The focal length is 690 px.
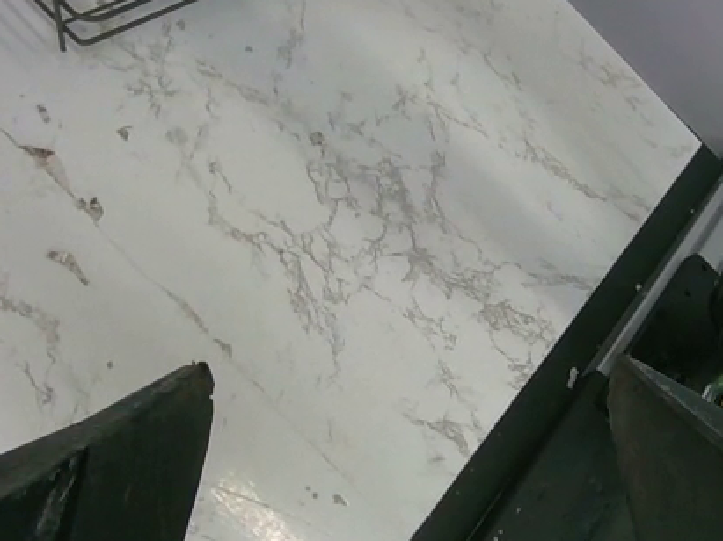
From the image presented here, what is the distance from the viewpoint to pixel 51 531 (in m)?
0.087

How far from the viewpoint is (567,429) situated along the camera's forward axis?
0.471 meters

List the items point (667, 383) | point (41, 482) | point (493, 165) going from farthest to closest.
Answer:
1. point (493, 165)
2. point (667, 383)
3. point (41, 482)

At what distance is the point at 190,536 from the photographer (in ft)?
1.180

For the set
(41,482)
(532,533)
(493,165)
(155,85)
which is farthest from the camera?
(493,165)

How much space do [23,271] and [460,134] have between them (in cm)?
32.8

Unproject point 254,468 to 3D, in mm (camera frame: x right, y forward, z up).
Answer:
(-59, 386, -110)

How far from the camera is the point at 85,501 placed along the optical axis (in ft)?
0.312

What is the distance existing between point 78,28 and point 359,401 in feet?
0.984

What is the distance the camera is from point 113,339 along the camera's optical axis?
38.7 cm

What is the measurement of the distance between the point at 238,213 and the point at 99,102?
0.109 metres

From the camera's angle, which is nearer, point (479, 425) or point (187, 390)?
point (187, 390)

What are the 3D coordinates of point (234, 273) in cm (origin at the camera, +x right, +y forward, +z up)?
(-7.7, 43.1, -0.2)

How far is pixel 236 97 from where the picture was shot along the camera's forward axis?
1.594ft

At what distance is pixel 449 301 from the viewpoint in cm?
48.1

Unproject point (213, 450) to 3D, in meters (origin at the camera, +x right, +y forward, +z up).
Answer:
(-0.080, 0.382, -0.099)

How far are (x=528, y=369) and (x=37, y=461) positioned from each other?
0.422m

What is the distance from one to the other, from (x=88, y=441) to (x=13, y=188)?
0.348 metres

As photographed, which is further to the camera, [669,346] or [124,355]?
[669,346]

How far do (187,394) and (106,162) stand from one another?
13.05 inches

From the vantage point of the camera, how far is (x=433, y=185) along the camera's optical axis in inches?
20.47

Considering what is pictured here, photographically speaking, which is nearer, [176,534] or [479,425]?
[176,534]

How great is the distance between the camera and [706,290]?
0.564 metres
